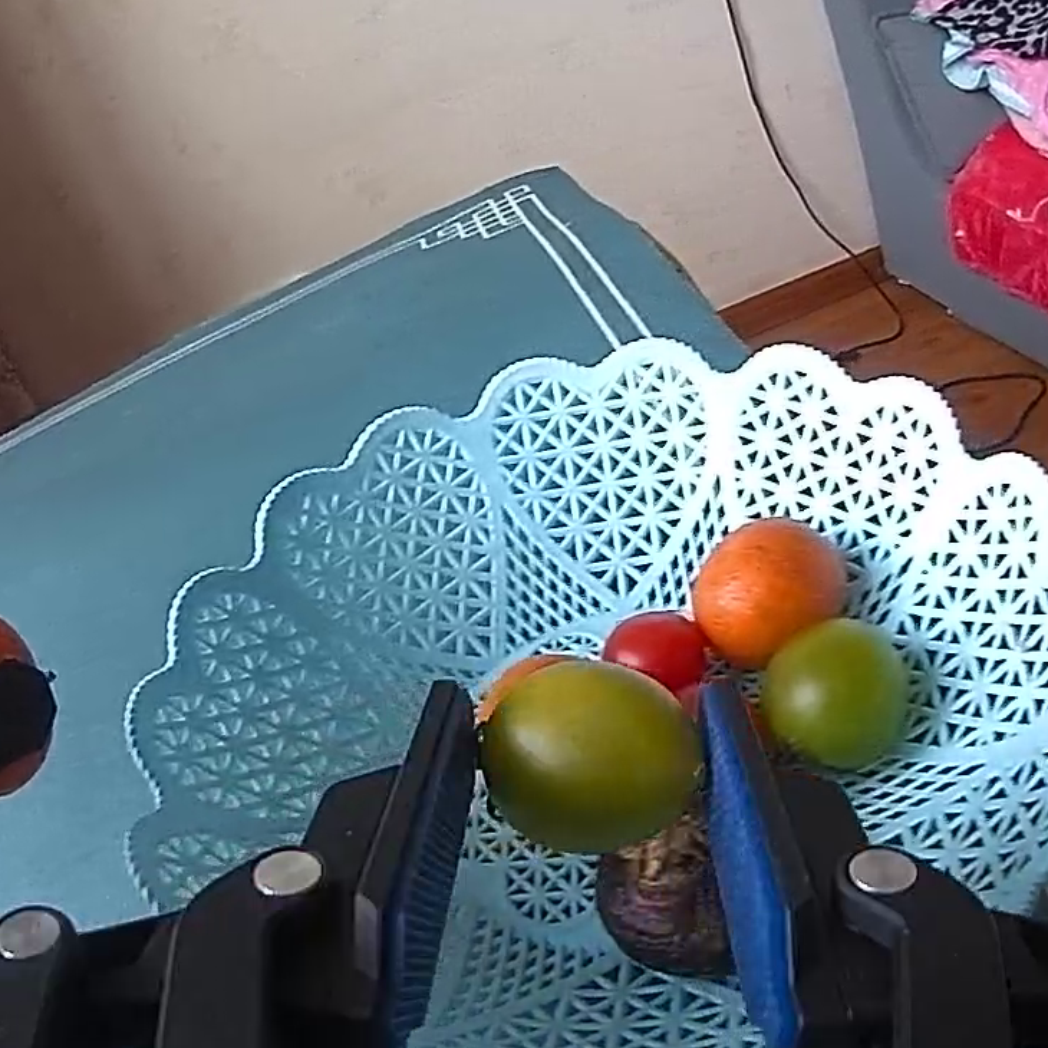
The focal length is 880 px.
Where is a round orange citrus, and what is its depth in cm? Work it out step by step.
Position in the image: (767, 593)
Edges: (701, 630), (830, 543)
Size in the image = √((830 − 701)² + (630 − 543)²) = 156 px
Real size ≈ 3.8 cm
Distance = focal length × real size / size in the image = 880 × 3.8 / 156 = 21.4 cm
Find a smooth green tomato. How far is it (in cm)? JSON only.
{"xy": [834, 692], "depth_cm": 17.9}
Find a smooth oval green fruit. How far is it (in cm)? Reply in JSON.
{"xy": [590, 754], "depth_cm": 10.7}
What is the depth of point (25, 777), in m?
0.137
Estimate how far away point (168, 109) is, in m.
1.313
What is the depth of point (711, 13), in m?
1.484
